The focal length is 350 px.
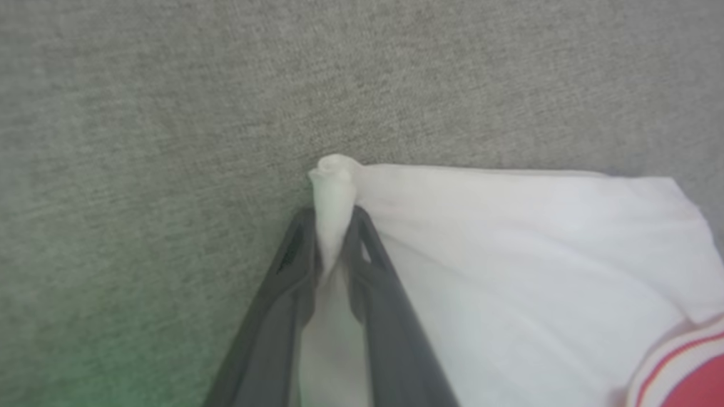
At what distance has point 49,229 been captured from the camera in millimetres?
76

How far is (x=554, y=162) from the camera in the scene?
118 millimetres

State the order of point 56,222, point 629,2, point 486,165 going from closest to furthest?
point 56,222 → point 486,165 → point 629,2

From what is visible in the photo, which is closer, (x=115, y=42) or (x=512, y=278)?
(x=115, y=42)

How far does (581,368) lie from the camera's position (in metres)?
0.12

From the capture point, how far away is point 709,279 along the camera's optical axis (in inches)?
5.43

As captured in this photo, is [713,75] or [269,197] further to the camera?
[713,75]

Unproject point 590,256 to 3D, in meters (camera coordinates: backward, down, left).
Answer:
(-0.120, 0.018, -0.076)

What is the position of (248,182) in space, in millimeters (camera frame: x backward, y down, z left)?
(-89, -5, 29)

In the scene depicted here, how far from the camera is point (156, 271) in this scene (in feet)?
0.27

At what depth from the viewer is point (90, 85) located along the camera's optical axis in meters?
0.08

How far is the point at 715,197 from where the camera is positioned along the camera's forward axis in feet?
0.48

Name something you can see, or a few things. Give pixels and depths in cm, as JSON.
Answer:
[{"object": "white sleeve", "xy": [536, 268], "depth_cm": 11.4}]

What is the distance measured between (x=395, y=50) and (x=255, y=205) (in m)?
0.06

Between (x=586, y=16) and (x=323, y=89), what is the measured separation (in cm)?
10.3

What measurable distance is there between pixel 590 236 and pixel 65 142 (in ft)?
0.50

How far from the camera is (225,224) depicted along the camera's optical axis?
8.7 centimetres

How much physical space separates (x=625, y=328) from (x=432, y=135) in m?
0.10
